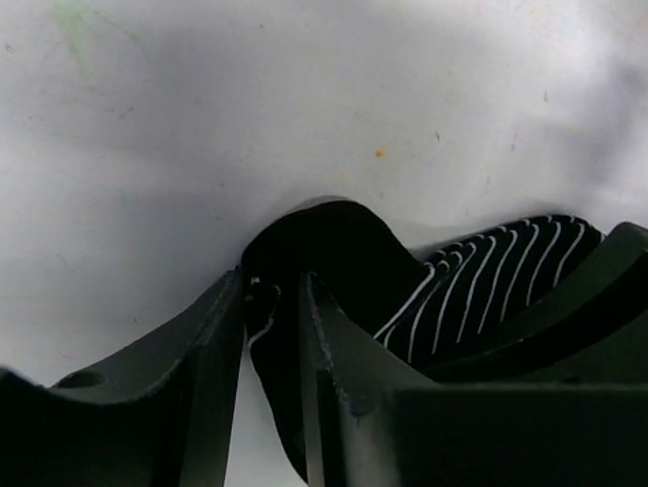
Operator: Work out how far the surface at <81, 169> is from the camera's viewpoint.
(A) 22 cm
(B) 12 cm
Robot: (B)
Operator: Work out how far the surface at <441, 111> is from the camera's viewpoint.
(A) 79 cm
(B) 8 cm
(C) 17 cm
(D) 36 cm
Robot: (C)
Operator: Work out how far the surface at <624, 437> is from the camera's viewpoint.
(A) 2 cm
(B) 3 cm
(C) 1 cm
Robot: (B)
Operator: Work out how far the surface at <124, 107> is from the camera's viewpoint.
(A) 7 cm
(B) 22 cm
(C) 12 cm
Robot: (C)
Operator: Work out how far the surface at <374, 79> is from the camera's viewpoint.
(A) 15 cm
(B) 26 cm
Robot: (A)
